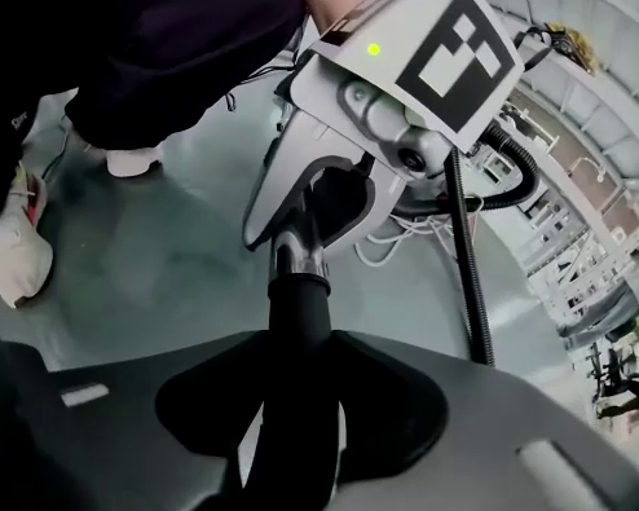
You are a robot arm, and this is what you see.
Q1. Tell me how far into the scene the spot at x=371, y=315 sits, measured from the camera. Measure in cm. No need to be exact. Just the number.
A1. 28

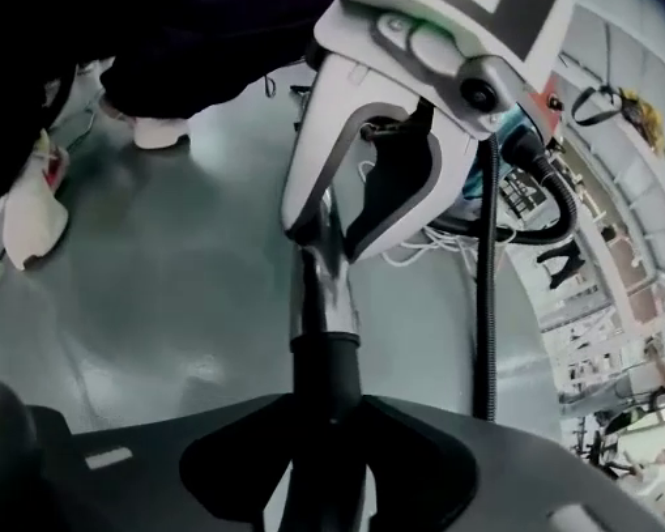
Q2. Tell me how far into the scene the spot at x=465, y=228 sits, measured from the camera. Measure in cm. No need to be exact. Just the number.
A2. 42

